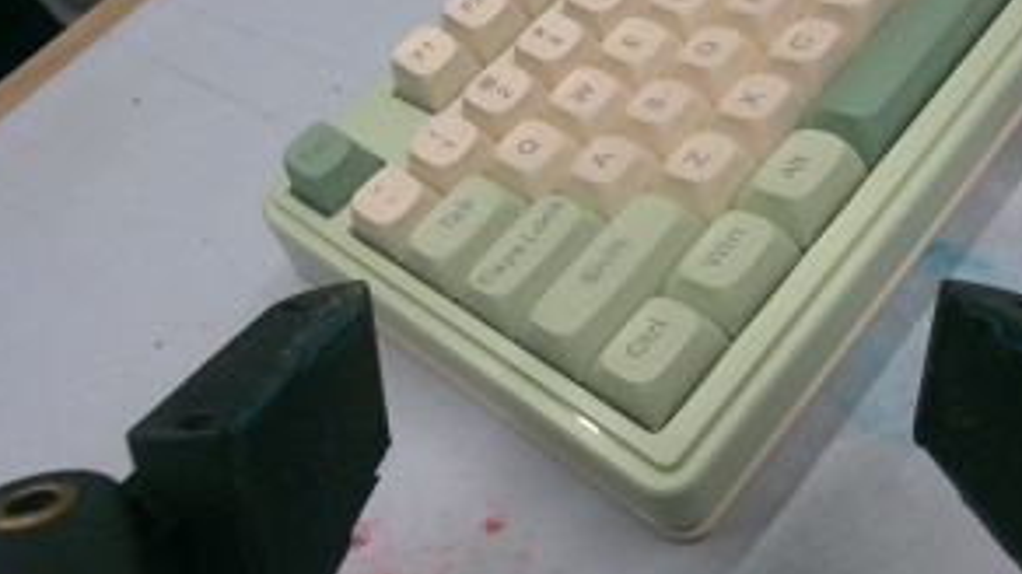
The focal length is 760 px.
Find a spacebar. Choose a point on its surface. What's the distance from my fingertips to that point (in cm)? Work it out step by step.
Where the fingertips would meet: pixel (646, 345), depth ~ 10.8 cm
Spacebar: pixel (876, 92), depth ~ 15.3 cm
Forward = object depth - fingertip depth = 15.3 - 10.8 = 4.5 cm
Right of the fingertips ~ 4.8 cm
Down from the fingertips ~ -5.3 cm
Total distance = sqrt(forward**2 + right**2 + down**2) = sqrt(4.5**2 + 4.8**2 + (-5.3)**2) = 8.4 cm
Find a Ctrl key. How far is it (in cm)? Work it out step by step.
Position in the image: (652, 369)
Opposite edges: (619, 407), (695, 311)
Size in the image = sqrt((695 - 619)**2 + (407 - 311)**2) = 122 px
Real size ~ 2.2 cm
Depth = focal length * real size / size in the image = 760 * 2.2 / 122 = 13.7 cm
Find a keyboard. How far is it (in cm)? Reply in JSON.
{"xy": [656, 159], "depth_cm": 16.4}
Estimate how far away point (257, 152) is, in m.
0.262
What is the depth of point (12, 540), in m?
0.066
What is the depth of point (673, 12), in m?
0.181
